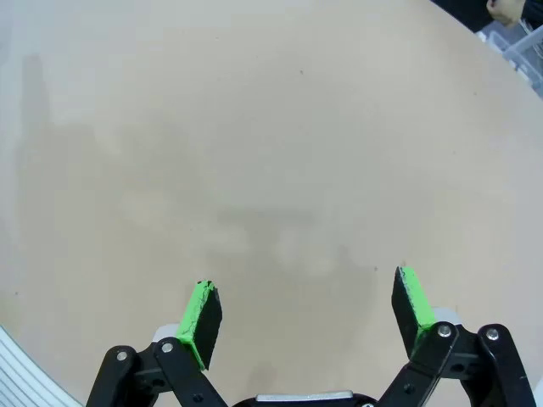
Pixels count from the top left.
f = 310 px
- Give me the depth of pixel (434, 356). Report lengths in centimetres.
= 7.2
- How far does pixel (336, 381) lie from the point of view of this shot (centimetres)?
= 23.9
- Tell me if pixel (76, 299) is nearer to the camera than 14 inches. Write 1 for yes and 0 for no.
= 1
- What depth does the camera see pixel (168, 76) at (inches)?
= 9.9
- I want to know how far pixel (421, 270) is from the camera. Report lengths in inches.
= 9.8
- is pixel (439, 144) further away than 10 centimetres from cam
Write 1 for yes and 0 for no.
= 1
